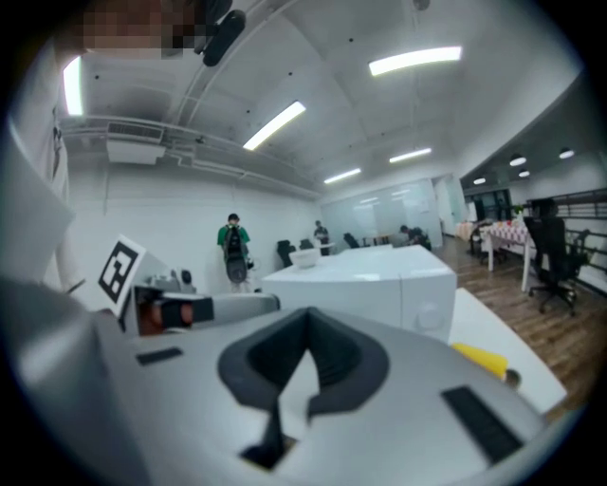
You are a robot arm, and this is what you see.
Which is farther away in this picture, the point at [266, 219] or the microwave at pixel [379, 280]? point at [266, 219]
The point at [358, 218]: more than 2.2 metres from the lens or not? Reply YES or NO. YES
